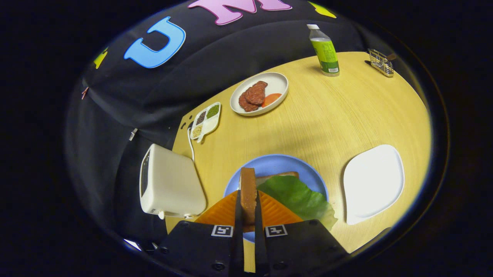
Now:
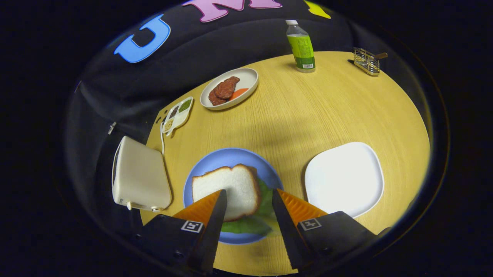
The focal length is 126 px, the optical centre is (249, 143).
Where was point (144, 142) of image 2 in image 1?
[170, 148]
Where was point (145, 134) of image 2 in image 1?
[169, 140]
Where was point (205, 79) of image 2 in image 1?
[229, 84]
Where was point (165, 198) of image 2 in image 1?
[200, 205]
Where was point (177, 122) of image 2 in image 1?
[207, 128]
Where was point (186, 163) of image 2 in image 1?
[222, 169]
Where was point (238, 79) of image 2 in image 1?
[266, 84]
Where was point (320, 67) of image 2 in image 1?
[342, 69]
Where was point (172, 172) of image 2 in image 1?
[206, 178]
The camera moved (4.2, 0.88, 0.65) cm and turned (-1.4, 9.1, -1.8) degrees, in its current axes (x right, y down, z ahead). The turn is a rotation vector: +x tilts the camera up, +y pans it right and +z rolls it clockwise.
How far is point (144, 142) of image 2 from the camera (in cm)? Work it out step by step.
In image 1: (170, 148)
Lens distortion: too large to triangulate
Estimated depth ≈ 74.6 cm
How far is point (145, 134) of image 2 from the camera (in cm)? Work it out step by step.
In image 1: (169, 140)
Lens distortion: too large to triangulate
Estimated depth ≈ 74.1 cm
